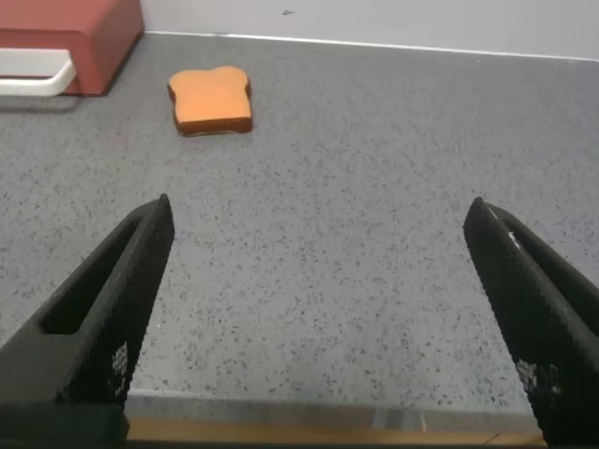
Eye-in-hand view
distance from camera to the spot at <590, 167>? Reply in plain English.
About 44.7 cm from the camera.
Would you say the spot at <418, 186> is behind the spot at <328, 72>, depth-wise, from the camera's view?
No.
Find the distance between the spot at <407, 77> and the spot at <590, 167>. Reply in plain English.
About 25.2 cm.
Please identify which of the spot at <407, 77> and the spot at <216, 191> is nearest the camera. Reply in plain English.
The spot at <216, 191> is the nearer one.
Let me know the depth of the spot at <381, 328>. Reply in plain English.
The depth is 29.0 cm.
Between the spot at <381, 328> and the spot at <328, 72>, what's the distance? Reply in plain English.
Best guess: 39.6 cm.
